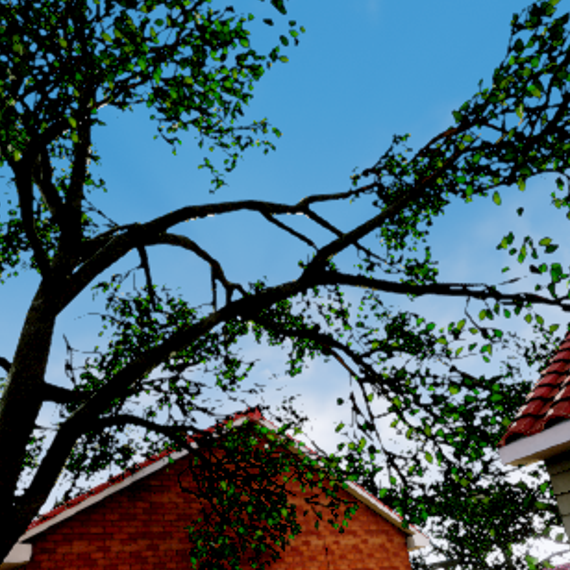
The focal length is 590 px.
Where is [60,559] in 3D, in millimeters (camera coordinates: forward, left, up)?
(10503, 4129, -5091)

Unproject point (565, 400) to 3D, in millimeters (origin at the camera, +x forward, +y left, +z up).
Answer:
(6665, -3338, -1391)

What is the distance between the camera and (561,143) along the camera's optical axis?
7.28 meters

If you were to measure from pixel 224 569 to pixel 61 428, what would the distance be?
17.7 feet

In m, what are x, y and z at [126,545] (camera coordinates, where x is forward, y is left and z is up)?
(11.31, 3.14, -5.21)

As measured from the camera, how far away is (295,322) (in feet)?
74.1

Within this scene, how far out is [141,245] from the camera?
1215 centimetres

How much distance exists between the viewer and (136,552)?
11.3 m

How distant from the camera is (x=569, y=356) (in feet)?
27.6

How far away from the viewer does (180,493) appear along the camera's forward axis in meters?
12.6

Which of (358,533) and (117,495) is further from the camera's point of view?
(358,533)

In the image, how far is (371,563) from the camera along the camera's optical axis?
572 inches

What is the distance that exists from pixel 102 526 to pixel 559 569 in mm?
41311

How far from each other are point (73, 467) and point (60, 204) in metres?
14.3

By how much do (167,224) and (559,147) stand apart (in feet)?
23.7

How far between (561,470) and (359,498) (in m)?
9.54

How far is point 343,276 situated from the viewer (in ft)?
25.9

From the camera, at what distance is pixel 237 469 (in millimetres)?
10381

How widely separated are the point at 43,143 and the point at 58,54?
1.35 m
